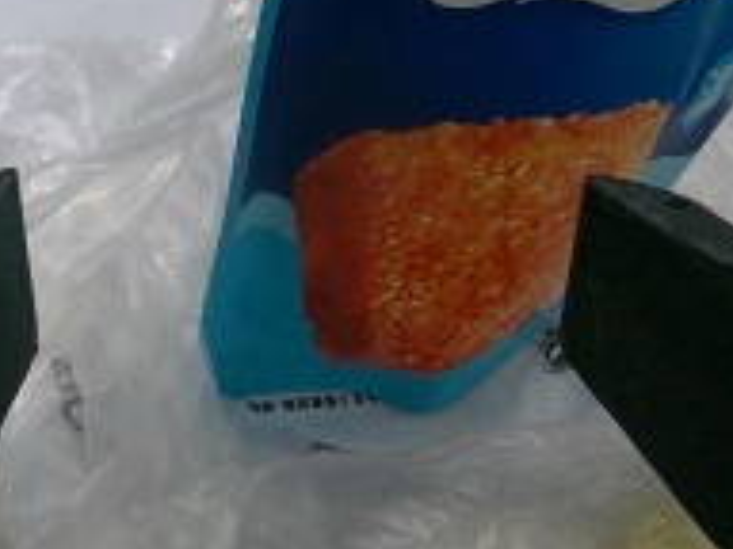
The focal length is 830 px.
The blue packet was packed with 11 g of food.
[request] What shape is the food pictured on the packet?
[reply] A chunky, angular block
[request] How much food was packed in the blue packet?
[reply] 11 g
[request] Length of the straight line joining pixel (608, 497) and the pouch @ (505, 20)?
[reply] Around 5.9 inches.
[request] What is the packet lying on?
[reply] Crinkled clear plastic
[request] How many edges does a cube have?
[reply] A cube has twelve edges.
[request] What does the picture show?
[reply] A blue packet with a picture of golden-brown food on it lies on crinkled clear plastic between two dark gripper fingers.
